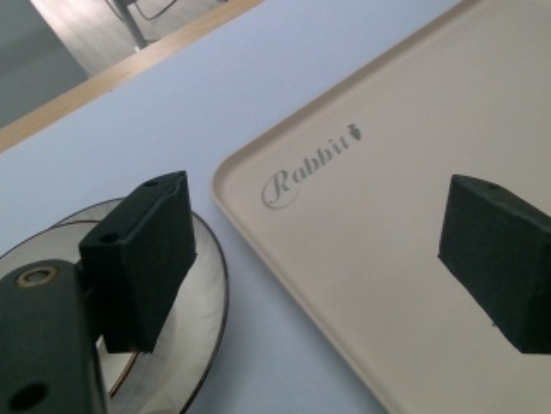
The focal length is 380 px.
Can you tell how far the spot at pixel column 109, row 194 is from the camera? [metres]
about 0.337 meters
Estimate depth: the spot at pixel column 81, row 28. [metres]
about 2.289 meters
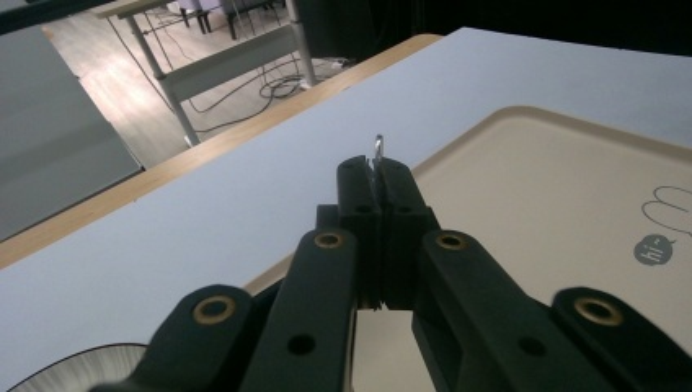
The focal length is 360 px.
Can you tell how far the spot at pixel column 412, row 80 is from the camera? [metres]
about 0.515 meters
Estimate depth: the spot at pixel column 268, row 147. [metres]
about 0.445 meters
